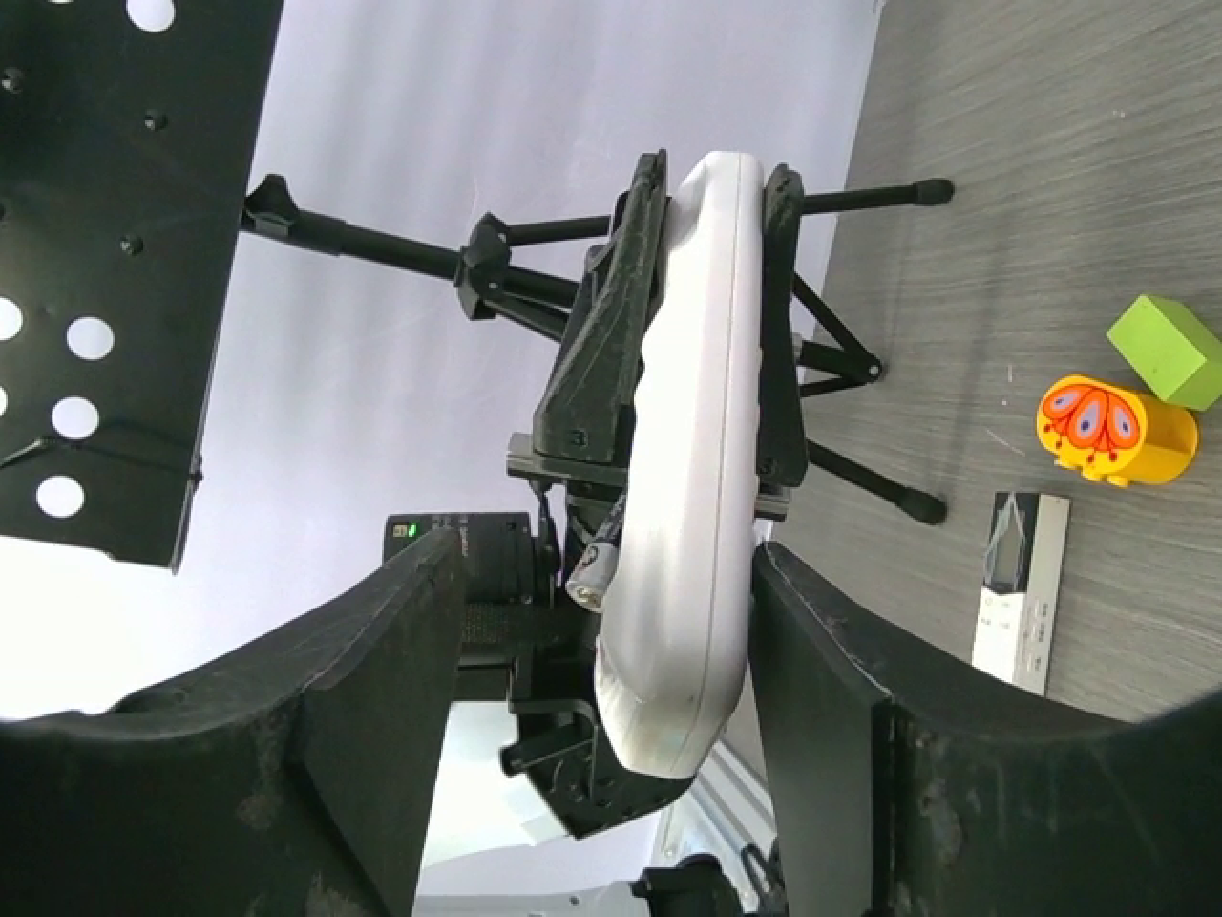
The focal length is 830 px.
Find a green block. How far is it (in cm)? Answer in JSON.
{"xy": [1175, 350], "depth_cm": 35.3}
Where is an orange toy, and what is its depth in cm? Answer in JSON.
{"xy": [1114, 430], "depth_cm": 36.8}
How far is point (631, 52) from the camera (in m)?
0.720
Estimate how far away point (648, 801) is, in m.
0.329
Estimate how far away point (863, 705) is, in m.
0.077
